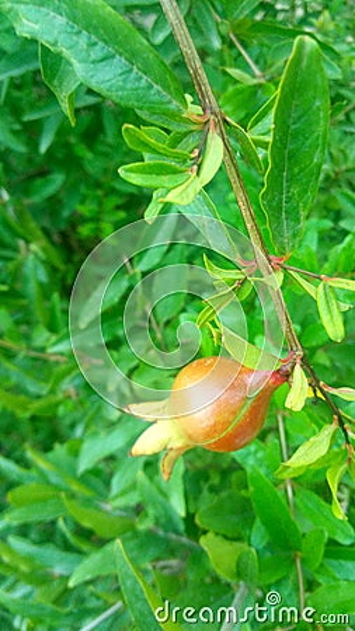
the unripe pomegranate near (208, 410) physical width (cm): 3
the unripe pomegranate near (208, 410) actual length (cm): 5
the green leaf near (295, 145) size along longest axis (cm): 6
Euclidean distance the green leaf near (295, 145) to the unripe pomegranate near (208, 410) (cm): 9
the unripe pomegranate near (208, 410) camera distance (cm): 36
